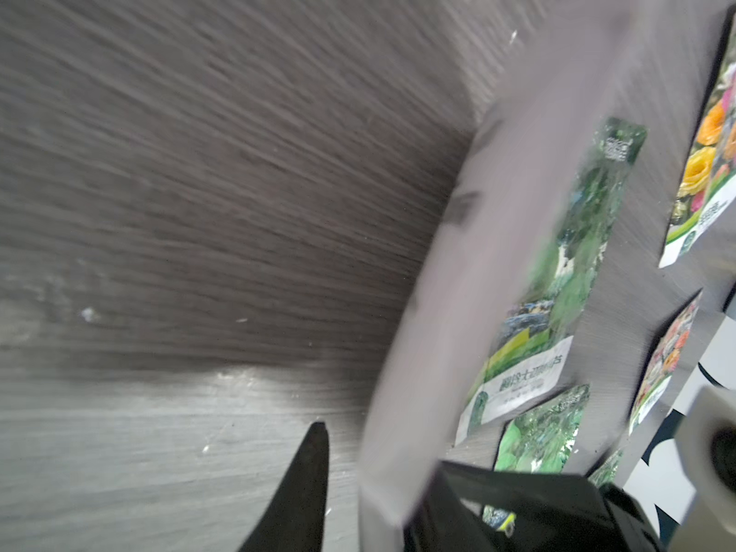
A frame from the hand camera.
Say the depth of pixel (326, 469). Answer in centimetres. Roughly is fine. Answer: 9 centimeters, roughly.
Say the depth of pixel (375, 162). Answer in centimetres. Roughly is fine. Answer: Its depth is about 9 centimeters.
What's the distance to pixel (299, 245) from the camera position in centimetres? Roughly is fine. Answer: Close to 9 centimeters.
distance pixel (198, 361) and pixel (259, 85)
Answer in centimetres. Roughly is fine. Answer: 7 centimeters or so.
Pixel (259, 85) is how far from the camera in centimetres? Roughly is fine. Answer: The camera is 7 centimeters from pixel (259, 85).
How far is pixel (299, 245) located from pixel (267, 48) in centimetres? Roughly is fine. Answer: They're about 5 centimeters apart.
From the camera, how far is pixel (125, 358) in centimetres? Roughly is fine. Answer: I'd estimate 8 centimeters.
